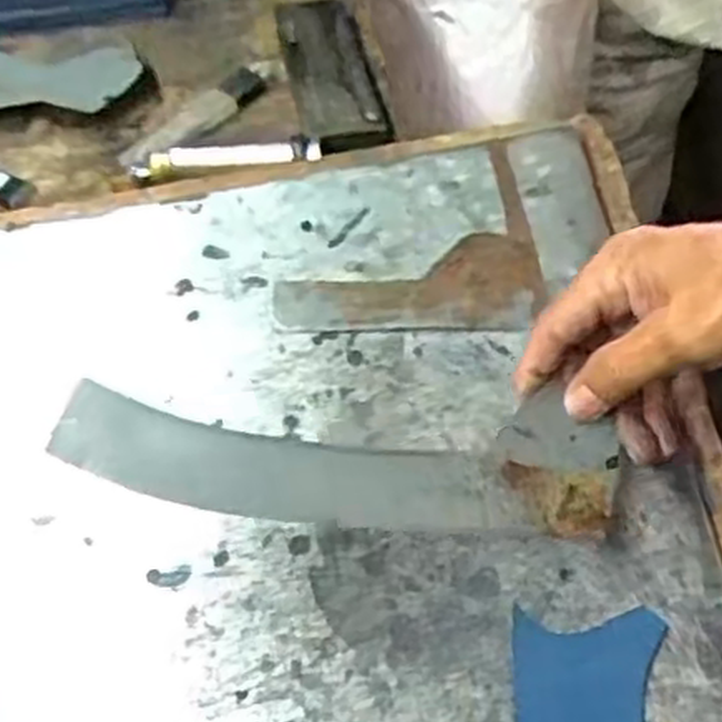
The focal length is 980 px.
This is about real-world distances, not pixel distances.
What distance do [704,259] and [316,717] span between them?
0.795 feet

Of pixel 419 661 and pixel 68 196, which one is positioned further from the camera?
pixel 68 196

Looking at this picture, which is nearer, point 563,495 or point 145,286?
point 563,495

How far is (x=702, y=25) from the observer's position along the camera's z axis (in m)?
1.10

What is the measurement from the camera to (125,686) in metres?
0.42

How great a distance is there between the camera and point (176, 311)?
542 millimetres

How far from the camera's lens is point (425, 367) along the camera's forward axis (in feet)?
1.63

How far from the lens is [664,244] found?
384 millimetres

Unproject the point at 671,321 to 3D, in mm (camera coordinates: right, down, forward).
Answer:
(121, -15, 377)

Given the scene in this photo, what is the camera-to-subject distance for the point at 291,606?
0.43 metres

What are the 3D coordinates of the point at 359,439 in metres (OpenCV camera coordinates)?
(-0.001, 0.038, 0.478)

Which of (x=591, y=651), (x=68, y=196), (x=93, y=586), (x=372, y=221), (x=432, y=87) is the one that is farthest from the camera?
(x=432, y=87)

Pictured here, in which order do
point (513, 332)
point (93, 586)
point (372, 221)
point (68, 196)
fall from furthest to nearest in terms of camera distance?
point (68, 196) → point (372, 221) → point (513, 332) → point (93, 586)

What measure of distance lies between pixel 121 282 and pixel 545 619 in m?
0.30

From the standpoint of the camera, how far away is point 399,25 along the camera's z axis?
97.5 centimetres

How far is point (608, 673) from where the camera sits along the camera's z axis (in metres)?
0.40

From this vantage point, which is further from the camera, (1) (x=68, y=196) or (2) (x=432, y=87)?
(2) (x=432, y=87)

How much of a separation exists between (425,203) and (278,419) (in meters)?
0.15

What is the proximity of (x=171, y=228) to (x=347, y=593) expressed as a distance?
252mm

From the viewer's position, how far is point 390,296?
0.53 metres

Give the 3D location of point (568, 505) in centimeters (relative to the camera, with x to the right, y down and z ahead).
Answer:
(8.9, 6.2, 41.0)

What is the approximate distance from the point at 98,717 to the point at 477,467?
0.628 feet

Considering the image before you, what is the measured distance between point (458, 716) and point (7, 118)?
0.49 meters
